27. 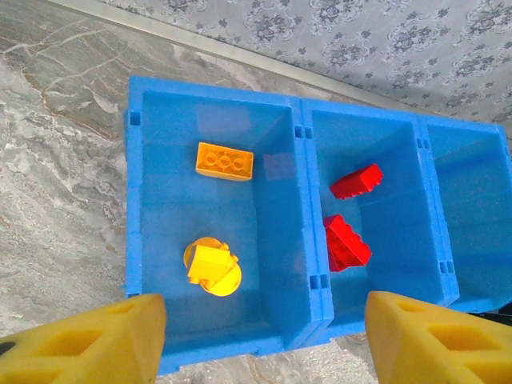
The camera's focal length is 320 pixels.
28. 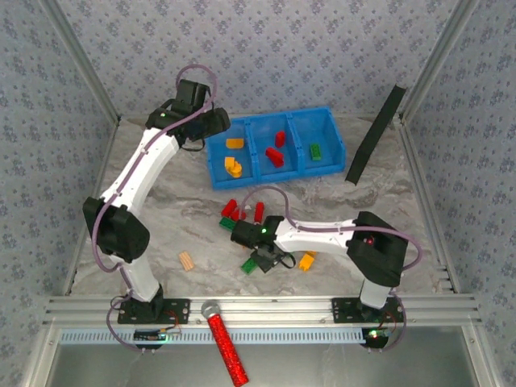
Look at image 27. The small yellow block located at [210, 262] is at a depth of 11.1 in.
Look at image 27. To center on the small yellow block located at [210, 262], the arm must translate left.
